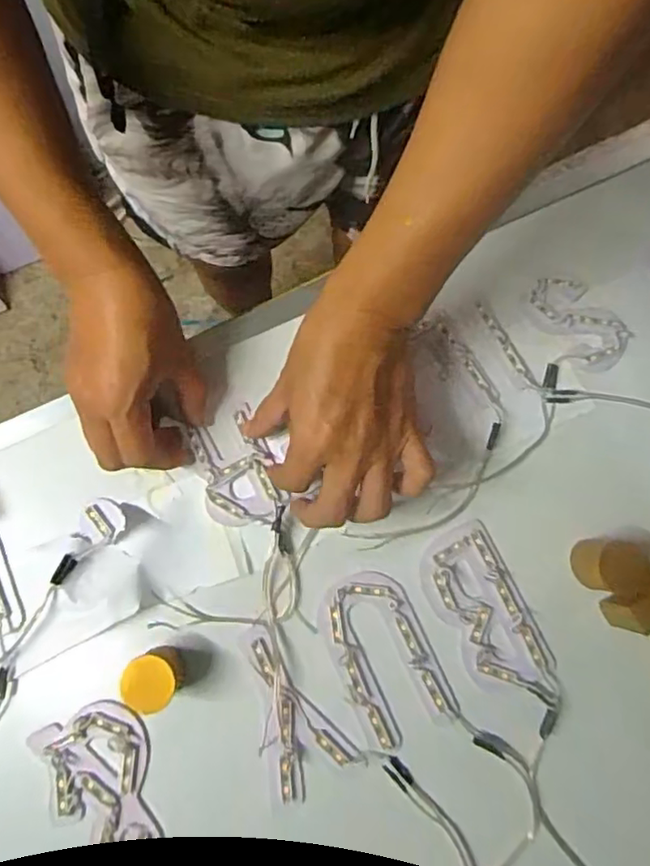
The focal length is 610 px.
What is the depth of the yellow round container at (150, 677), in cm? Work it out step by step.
Opposite edges: (152, 650), (152, 714)
Real size ≈ 4.2 cm
Size in the image = 714 - 650 = 64 px
Distance from the camera = focal length * real size / size in the image = 610 * 4.2 / 64 = 40.0 cm
